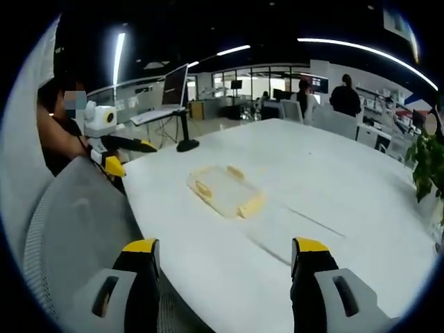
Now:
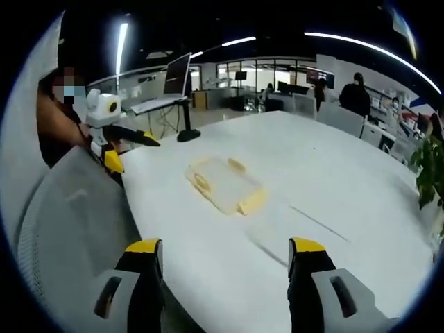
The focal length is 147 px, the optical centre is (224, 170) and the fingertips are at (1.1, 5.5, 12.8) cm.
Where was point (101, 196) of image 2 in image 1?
[104, 205]
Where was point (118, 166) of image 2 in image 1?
[119, 169]
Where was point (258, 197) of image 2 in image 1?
[257, 202]
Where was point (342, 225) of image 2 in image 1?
[341, 225]
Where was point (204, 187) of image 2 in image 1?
[205, 194]
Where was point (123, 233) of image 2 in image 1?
[127, 239]
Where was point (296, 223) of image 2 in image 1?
[295, 224]
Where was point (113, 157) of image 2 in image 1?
[114, 162]
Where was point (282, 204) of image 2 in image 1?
[280, 207]
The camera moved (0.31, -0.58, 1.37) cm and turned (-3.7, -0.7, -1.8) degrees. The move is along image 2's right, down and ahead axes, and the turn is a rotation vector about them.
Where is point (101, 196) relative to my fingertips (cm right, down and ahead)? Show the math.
In image 1: (104, 205)
Lens distortion: too large to triangulate
Depth ≈ 21.3 cm
Right of the camera ≈ -24.3 cm
Down from the camera ≈ 5.1 cm
From the fingertips = (right, down, depth) - fingertips = (-24.3, 5.1, 21.3) - (1.1, 5.5, 12.8) = (-25.4, -0.4, 8.5) cm
If I closed now, would that point be between the fingertips? no
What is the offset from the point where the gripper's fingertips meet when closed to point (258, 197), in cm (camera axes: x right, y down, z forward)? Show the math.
In image 1: (257, 202)
Lens distortion: small
Without the rotation = (257, 202) rotated by (3.7, 0.7, 1.8) degrees = (258, 193)
Disparity in y = 193 - 197 = -4 px, too small to triangulate
Depth ≈ 29.1 cm
Right of the camera ≈ 7.1 cm
Down from the camera ≈ 5.5 cm
From the fingertips = (right, down, depth) - fingertips = (7.1, 5.5, 29.1) - (1.1, 5.5, 12.8) = (6.0, 0.0, 16.3) cm
If I closed now, would that point be between the fingertips? no
